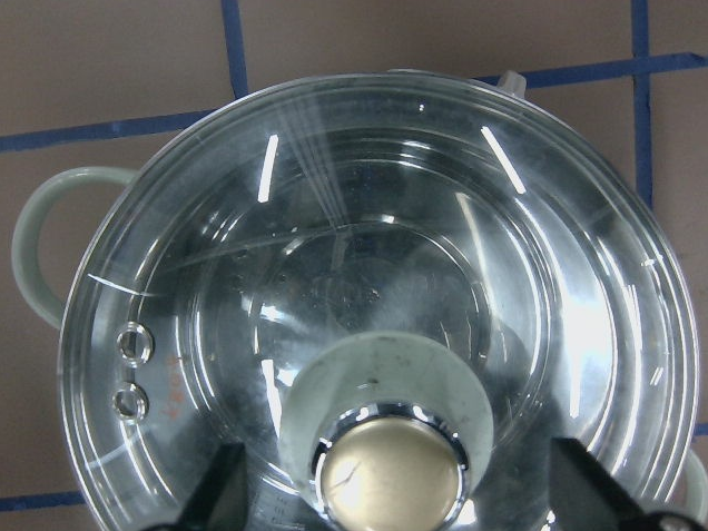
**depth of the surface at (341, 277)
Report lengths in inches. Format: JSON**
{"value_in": 9.9}

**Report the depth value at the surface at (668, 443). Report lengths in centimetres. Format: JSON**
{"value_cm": 19.9}

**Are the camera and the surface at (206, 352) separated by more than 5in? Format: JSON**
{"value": true}

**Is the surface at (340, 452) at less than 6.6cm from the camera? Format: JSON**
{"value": false}

